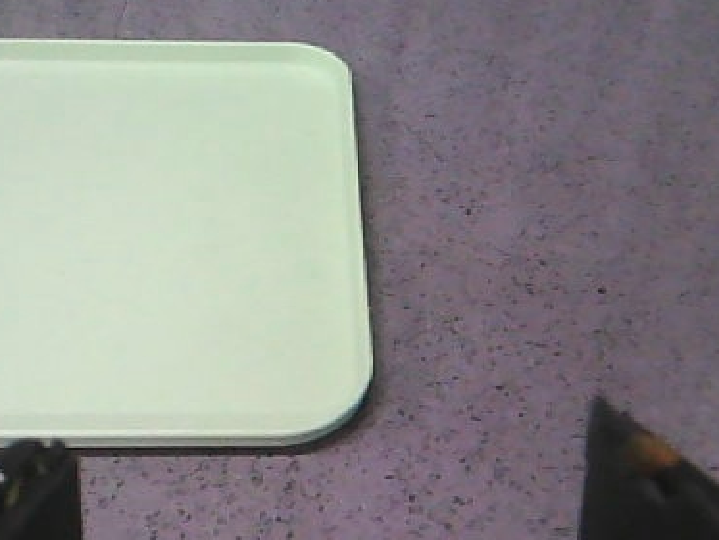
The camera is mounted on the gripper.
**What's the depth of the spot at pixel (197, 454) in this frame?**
Approximately 32.8 centimeters.

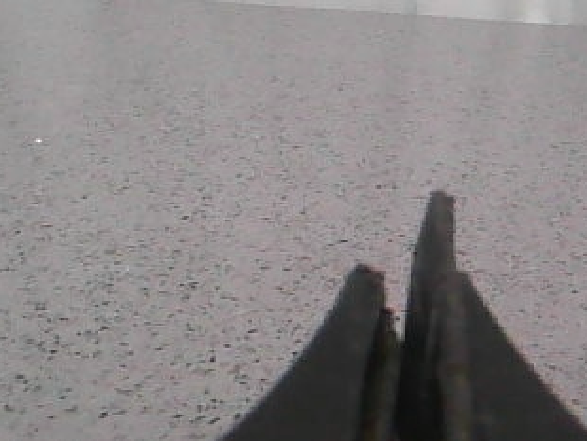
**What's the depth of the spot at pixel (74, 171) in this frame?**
Approximately 44.1 centimeters.

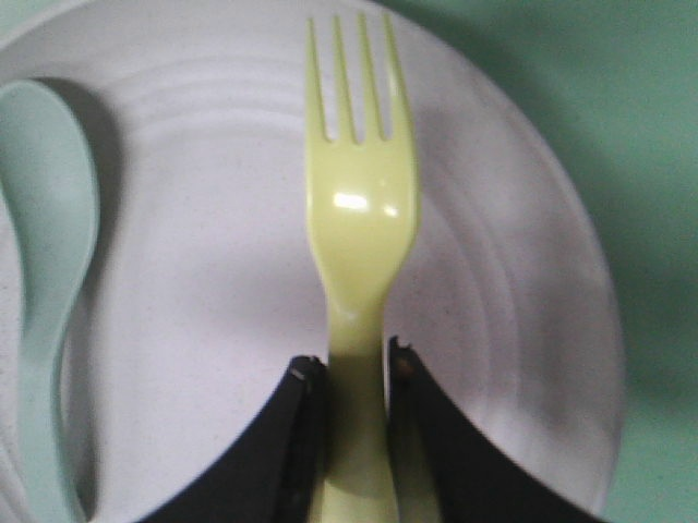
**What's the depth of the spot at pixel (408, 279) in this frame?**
Approximately 17.3 centimeters.

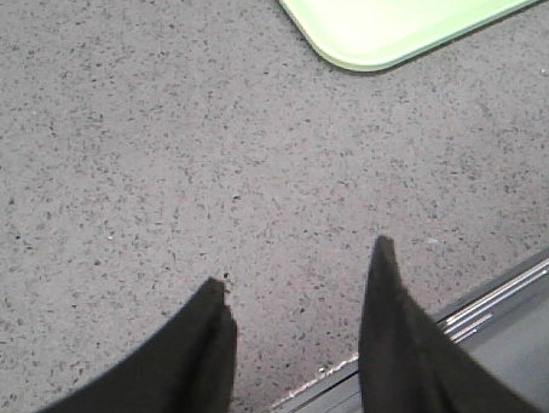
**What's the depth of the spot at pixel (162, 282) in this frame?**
Approximately 28.3 centimeters.

